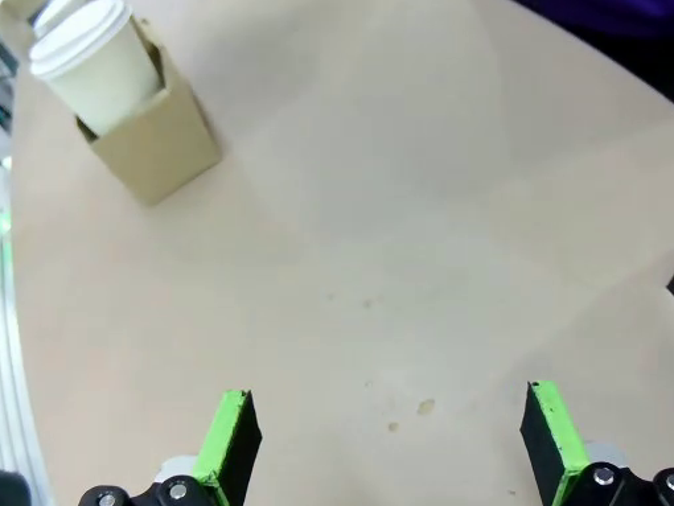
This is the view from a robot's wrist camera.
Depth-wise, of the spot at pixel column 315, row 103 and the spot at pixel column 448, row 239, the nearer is the spot at pixel column 448, row 239.
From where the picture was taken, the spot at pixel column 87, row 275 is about 16 inches away.
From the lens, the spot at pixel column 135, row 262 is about 15 inches away.
